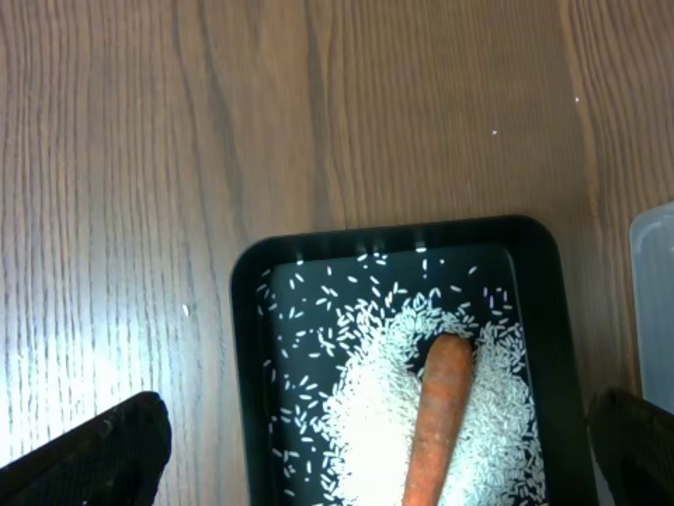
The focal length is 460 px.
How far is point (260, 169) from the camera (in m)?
0.286
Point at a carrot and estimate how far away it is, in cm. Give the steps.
Pixel: (450, 357)
Endpoints: (417, 418), (459, 425)
Size in the image = √((459 - 417)² + (425 - 418)²) = 43 px
Actual size ≈ 2.5 cm
Depth = focal length · actual size / size in the image = 460 · 2.5 / 43 = 26.7 cm
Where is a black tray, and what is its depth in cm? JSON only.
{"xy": [506, 243], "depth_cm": 29.9}
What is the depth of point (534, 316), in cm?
29.1
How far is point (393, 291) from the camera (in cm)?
28.7
